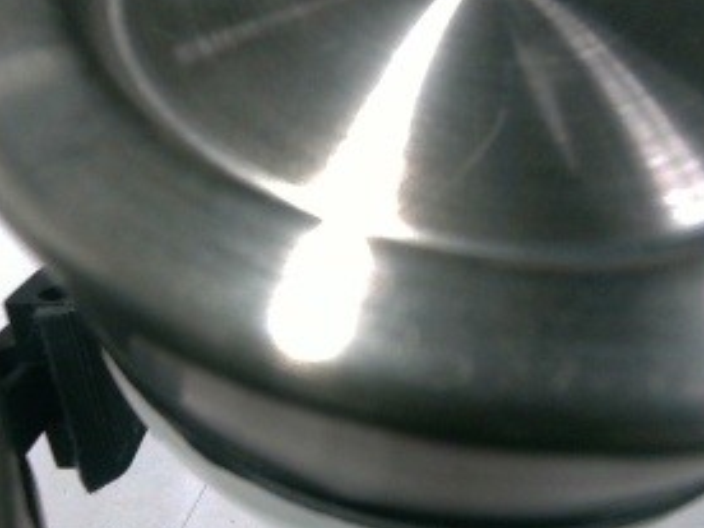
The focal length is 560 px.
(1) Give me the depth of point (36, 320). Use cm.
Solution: 7.6 cm.
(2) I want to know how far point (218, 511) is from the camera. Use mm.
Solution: 171 mm.
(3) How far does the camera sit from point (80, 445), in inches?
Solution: 3.2 in.
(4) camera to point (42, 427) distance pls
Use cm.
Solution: 7.9 cm.
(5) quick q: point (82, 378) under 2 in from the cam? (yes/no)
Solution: No.
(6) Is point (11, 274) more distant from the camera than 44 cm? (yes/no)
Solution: No.
